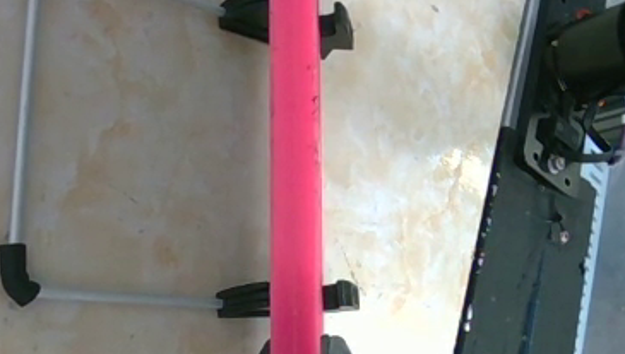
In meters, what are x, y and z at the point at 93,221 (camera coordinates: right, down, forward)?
(-0.097, 0.020, 0.326)

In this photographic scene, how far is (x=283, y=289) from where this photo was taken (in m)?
0.096

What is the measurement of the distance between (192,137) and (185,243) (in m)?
0.053

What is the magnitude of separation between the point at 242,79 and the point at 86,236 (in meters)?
0.122

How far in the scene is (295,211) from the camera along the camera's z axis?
98 mm

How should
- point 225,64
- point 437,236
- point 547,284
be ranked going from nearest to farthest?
point 225,64 < point 437,236 < point 547,284

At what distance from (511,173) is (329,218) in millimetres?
175

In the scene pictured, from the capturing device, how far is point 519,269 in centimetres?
51.4

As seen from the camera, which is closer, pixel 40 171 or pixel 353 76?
pixel 40 171

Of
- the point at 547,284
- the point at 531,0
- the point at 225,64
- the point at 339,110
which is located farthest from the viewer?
the point at 531,0

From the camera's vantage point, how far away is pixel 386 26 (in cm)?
47.3

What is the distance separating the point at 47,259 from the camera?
30.9cm

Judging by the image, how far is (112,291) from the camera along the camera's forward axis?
0.325m

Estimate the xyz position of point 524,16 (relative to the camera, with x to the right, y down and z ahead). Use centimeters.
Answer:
(16.0, -12.0, 57.5)

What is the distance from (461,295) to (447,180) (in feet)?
0.246

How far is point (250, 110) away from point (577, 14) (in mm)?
336

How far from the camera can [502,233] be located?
0.508 m

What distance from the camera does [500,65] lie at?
0.545m

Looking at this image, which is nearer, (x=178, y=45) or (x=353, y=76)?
(x=178, y=45)

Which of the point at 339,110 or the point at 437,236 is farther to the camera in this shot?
the point at 437,236

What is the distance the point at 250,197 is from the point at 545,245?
255mm

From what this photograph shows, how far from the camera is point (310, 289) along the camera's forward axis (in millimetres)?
96

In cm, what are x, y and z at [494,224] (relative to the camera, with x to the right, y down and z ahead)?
(12.3, 3.3, 50.5)
